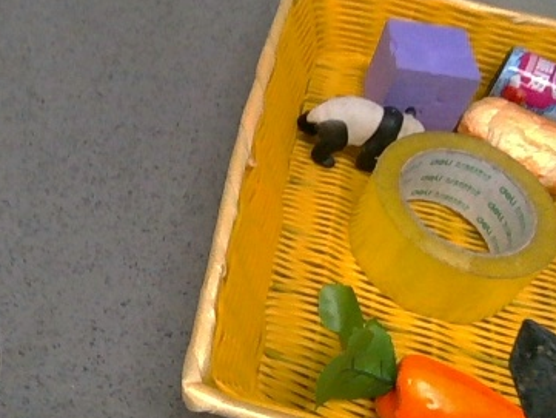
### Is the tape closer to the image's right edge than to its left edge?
yes

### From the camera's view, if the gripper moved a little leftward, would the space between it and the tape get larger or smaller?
larger

